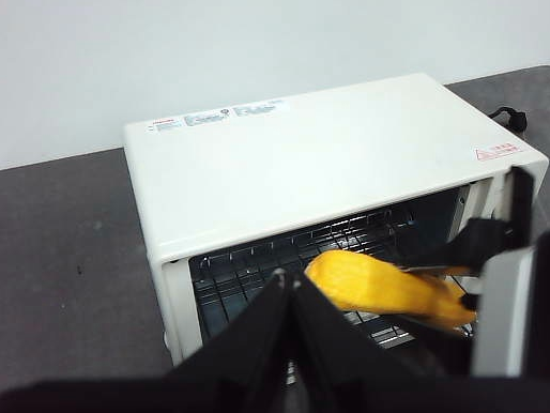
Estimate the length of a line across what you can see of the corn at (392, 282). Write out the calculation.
Physical span ≈ 3.5 cm
Edges: (387, 313), (395, 265)
Apparent span = sqrt((395 - 387)^2 + (313 - 265)^2) = 49 px
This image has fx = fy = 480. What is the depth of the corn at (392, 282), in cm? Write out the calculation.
Distance from the camera = focal length * physical span / apparent span = 480 * 3.5 / 49 = 34.3 cm
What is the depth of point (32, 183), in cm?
76.4
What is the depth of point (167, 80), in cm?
80.3
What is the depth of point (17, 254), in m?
0.64
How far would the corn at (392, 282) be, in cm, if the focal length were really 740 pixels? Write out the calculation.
Distance from the camera = focal length * physical span / apparent span = 740 * 3.5 / 49 = 52.9 cm
